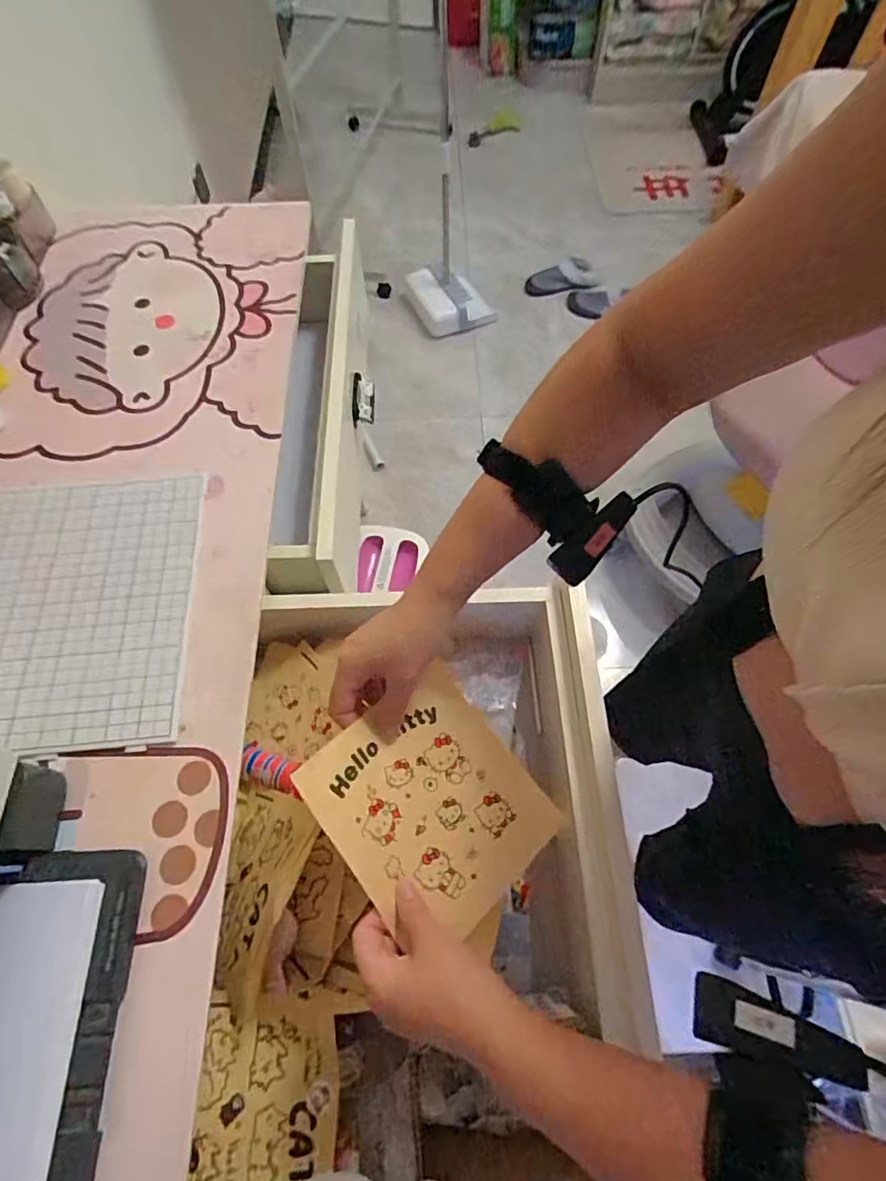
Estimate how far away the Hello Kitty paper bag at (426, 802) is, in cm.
40.8
